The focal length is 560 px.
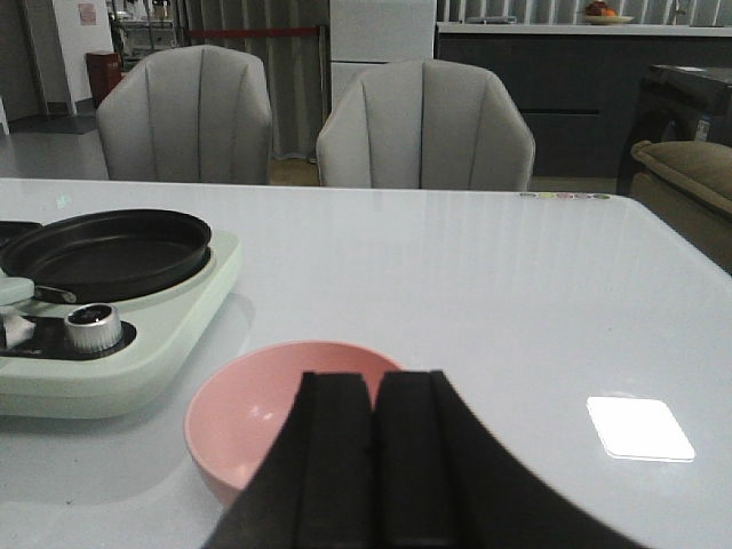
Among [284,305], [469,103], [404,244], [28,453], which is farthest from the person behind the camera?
[469,103]

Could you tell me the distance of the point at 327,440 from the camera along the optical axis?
0.297 feet

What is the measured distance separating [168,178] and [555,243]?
1.273 meters

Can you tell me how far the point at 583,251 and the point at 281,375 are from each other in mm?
455

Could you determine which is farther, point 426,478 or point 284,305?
point 284,305

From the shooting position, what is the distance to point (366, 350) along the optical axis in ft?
1.231

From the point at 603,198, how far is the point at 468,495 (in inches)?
35.06

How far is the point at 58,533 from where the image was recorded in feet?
1.030

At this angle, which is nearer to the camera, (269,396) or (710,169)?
(269,396)

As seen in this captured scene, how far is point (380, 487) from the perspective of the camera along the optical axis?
0.083m

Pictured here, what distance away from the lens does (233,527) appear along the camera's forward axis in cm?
7.0

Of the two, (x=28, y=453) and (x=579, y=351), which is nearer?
(x=28, y=453)

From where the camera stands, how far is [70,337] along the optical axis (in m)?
0.367

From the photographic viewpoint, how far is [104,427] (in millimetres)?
392

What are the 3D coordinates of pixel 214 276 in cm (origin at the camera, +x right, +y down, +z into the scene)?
(-12.5, 1.3, 47.6)

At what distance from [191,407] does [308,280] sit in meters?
0.298

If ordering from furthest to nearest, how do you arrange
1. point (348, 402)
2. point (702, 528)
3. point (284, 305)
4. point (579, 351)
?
point (284, 305), point (579, 351), point (702, 528), point (348, 402)

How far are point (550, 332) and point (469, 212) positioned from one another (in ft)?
1.097

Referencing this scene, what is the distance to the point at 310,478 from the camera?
0.268ft

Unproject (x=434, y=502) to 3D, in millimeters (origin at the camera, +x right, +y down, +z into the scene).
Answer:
(10, 34, 80)

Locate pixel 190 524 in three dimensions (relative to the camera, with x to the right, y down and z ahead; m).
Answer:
(-0.097, 0.149, 0.321)

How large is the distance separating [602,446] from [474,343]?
14.1 centimetres

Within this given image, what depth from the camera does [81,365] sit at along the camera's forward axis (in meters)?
0.357
